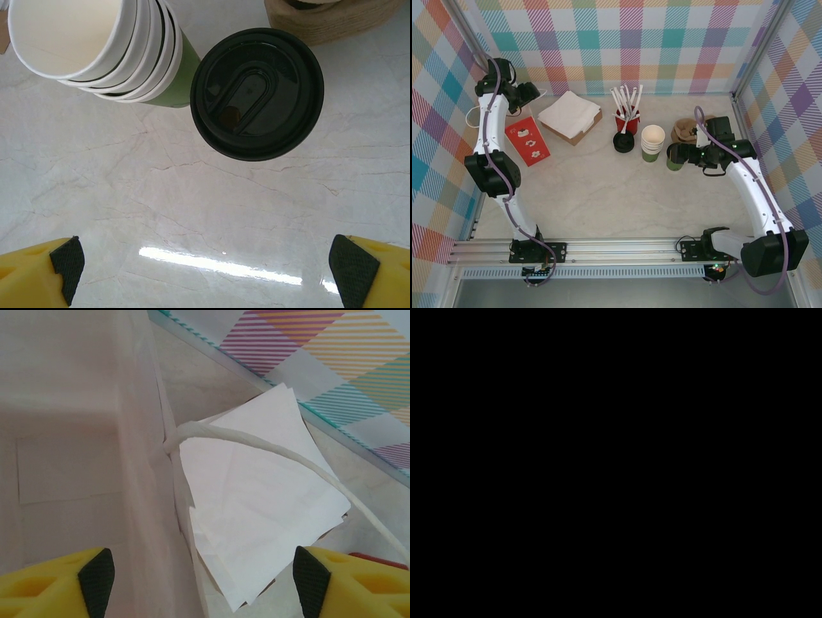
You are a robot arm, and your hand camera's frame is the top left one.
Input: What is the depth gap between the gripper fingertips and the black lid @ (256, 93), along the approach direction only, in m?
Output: 0.090 metres forward.
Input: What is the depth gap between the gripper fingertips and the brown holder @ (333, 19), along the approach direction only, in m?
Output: 0.130 metres forward.
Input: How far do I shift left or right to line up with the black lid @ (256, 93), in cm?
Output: Probably 3.2 centimetres right.
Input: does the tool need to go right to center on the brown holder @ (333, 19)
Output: yes
